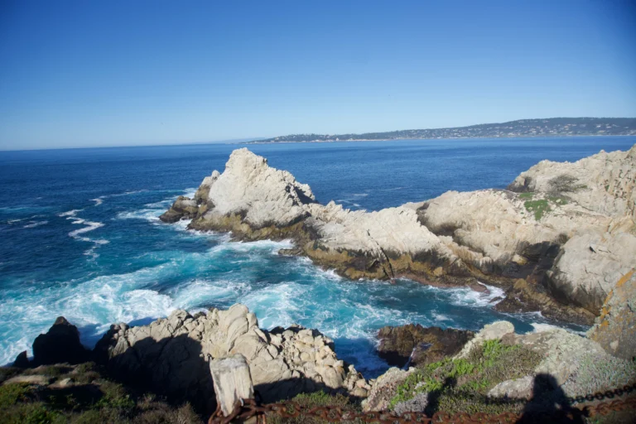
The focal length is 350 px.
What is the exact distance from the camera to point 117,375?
58.6ft

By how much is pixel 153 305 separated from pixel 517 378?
2583cm

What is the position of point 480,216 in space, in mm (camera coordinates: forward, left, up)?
(34188, -15831, -443)

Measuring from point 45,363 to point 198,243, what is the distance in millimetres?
23094

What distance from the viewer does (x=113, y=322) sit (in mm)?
25453

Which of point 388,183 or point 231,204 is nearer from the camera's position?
point 231,204

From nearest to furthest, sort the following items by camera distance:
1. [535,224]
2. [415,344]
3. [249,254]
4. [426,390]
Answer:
[426,390]
[415,344]
[535,224]
[249,254]

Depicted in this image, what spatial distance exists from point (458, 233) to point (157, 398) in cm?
2923

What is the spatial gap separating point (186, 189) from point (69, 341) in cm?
5946

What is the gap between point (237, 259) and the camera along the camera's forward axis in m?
37.3

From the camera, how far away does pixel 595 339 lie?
11.0 metres

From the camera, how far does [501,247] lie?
32.6m

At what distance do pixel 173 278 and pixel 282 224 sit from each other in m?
15.1

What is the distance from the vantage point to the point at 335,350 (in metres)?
22.4

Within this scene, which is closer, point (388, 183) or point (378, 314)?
point (378, 314)

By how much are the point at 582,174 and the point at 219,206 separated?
1814 inches

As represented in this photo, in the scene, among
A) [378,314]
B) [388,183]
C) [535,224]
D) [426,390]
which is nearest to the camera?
[426,390]

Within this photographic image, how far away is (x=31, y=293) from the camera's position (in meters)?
29.3

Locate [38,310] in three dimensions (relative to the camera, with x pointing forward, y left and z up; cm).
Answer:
(2667, 2121, -745)

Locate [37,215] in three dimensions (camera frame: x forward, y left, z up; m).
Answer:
(54.75, 43.67, -0.58)

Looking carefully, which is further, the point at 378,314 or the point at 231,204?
the point at 231,204

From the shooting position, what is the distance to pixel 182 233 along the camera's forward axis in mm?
46188

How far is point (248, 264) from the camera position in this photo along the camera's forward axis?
118 feet
